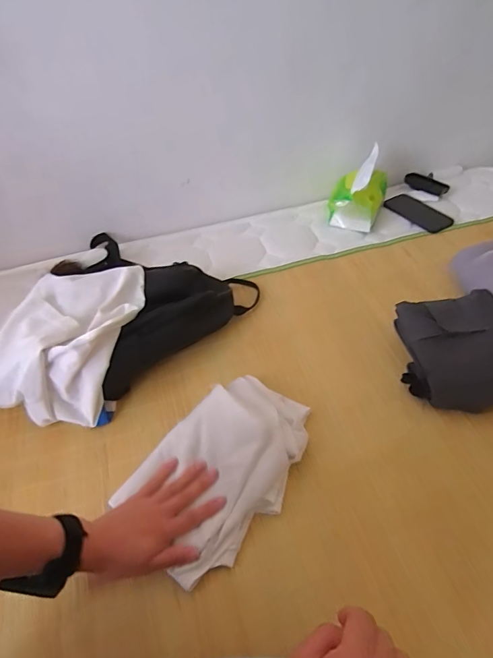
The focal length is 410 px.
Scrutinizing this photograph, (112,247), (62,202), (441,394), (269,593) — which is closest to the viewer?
(269,593)

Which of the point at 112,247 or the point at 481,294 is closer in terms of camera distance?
the point at 481,294

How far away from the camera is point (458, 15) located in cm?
84.6

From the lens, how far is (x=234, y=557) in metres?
0.495

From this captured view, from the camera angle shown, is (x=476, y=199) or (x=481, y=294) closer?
(x=481, y=294)

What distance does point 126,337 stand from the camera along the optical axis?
2.027 ft

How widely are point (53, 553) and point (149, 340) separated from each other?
31.7cm

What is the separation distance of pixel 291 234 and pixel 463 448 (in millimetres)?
591

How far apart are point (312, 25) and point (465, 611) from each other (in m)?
0.905

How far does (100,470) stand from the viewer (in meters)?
0.585

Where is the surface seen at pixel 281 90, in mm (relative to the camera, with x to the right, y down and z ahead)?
(71, -481, 819)

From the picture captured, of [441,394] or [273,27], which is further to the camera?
[273,27]

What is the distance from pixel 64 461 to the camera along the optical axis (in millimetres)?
601

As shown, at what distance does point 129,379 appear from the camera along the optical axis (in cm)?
65.9

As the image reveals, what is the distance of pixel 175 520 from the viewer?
1.648 feet

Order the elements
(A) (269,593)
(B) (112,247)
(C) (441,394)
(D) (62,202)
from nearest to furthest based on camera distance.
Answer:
1. (A) (269,593)
2. (C) (441,394)
3. (D) (62,202)
4. (B) (112,247)

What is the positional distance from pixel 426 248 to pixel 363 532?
0.606 m

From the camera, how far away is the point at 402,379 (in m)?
0.639

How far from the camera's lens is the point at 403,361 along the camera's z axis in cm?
66.2

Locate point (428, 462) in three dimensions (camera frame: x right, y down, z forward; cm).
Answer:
(24.2, 17.7, 54.0)

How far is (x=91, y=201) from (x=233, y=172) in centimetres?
32.3

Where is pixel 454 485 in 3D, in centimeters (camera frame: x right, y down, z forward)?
(26.5, 19.8, 51.6)

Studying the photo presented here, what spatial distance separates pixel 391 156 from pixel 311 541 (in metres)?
0.913
